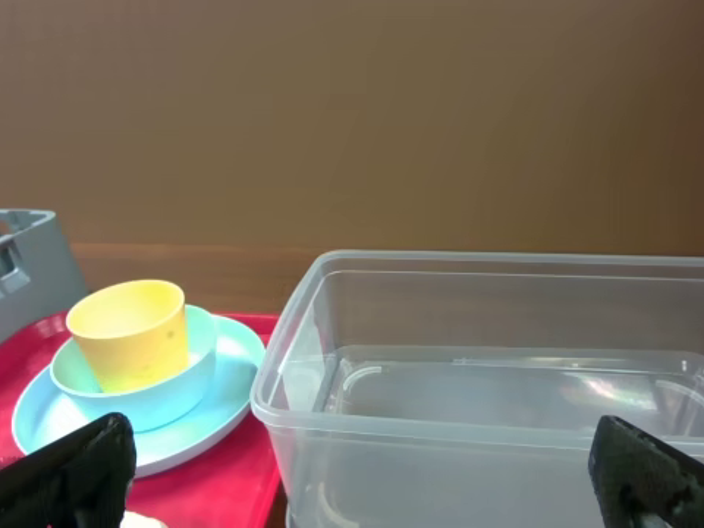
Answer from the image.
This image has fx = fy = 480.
Input: Tell me the distance from the camera to the spot at column 97, row 379.
Output: 0.326 meters
Input: how about the spot at column 477, row 374, is it farther than 0.2 meters from the camera
(yes/no)
Output: Yes
Input: The spot at column 666, row 231 closer than 0.8 meters to the lens? (yes/no)
Output: Yes
